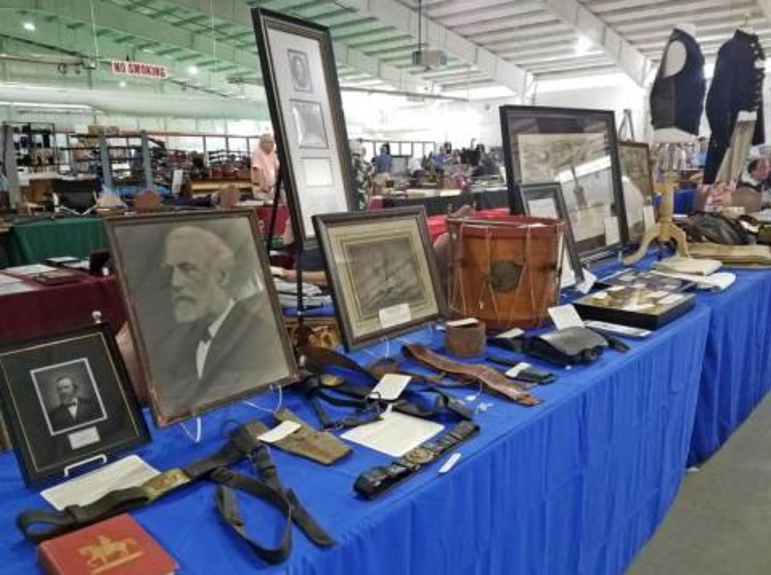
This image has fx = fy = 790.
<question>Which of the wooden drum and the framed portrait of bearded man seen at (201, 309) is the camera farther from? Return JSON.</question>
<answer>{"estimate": "wooden drum"}</answer>
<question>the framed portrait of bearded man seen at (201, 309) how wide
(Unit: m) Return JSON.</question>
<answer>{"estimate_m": 0.45}</answer>
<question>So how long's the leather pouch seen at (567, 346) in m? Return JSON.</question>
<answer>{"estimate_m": 0.22}</answer>
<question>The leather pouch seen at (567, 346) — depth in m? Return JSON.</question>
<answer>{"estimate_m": 2.23}</answer>
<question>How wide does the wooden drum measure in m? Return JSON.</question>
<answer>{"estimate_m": 0.40}</answer>
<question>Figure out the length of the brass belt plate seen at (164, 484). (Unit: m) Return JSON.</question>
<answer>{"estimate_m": 0.09}</answer>
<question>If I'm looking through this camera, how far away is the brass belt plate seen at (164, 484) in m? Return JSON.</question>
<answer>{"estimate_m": 1.59}</answer>
